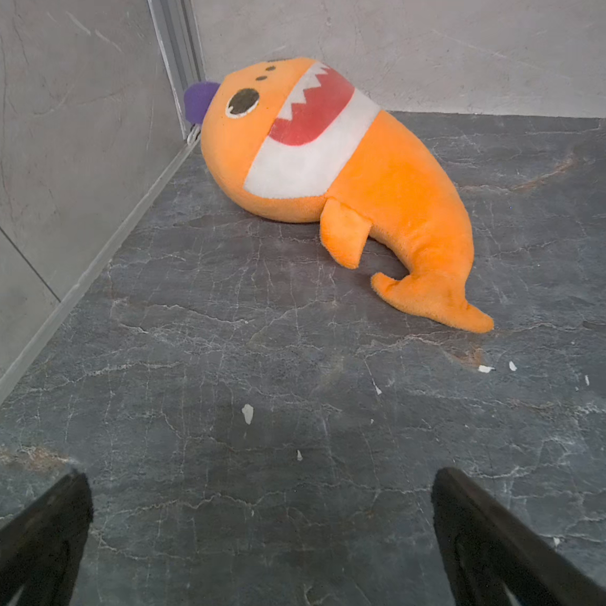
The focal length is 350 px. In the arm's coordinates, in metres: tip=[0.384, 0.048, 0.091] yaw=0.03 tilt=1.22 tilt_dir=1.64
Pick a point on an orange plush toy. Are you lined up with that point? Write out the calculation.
Orange plush toy: at (309, 155)
Spot straight below the gripper: (281, 552)
Offset right in the image ≈ 0.030 m
Offset up in the image ≈ 0.181 m
Image right, in the arm's axes = (cos(yaw), sin(yaw)) = (cos(0.03), sin(0.03)) = (1.000, 0.030)
Image up, in the arm's axes = (-sin(yaw), cos(yaw)) = (-0.030, 1.000)
Move = offset right * image right + offset up * image up = 0.030 * (1.000, 0.030) + 0.181 * (-0.030, 1.000) = (0.025, 0.182) m
New position = tip + move = (0.384, 0.048) + (0.025, 0.182) = (0.409, 0.230) m
Length of the move = sqrt(0.025^2 + 0.182^2) = 0.184 m
Lined up (within 0.02 m)? 0.184 >= 0.02, so no
